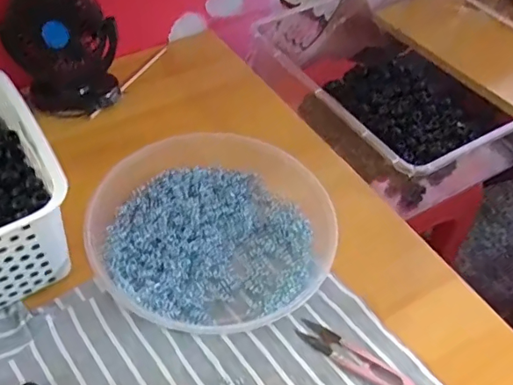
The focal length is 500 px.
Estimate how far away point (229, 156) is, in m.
0.458
